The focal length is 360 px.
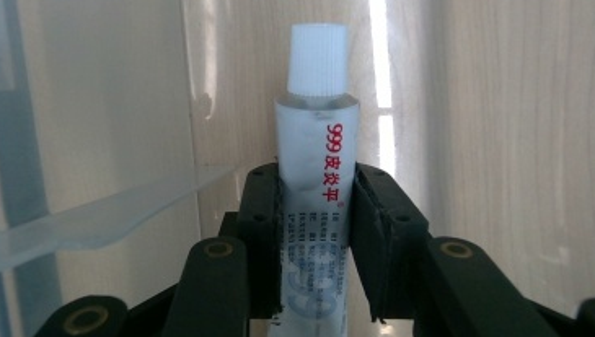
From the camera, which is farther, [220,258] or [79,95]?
[79,95]

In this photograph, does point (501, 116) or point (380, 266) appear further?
point (501, 116)

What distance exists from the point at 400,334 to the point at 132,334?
0.379 feet

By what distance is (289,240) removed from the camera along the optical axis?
92 millimetres

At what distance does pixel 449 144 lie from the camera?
0.440 ft

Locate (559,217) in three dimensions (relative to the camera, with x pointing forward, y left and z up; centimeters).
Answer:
(13.6, -9.9, -1.9)

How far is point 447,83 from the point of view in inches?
5.17

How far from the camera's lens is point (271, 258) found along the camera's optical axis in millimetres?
77

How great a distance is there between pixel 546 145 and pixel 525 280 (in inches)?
2.07

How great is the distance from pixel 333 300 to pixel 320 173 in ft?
0.112

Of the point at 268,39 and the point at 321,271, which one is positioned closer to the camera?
the point at 321,271

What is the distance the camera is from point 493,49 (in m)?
0.130

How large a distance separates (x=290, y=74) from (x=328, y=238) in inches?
1.69

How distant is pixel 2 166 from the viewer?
0.137 m

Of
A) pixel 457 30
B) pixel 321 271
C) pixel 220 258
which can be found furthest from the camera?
pixel 457 30

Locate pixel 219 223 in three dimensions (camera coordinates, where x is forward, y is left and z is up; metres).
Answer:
(0.138, 0.031, -0.022)

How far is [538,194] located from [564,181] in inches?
0.41

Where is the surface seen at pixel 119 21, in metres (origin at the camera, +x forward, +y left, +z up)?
(0.129, 0.066, 0.055)

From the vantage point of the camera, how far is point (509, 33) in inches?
5.08

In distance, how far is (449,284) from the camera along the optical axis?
0.062 metres

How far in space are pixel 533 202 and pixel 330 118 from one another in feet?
0.328

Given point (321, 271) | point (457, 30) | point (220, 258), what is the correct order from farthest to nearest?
1. point (457, 30)
2. point (321, 271)
3. point (220, 258)

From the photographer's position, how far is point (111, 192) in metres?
0.137
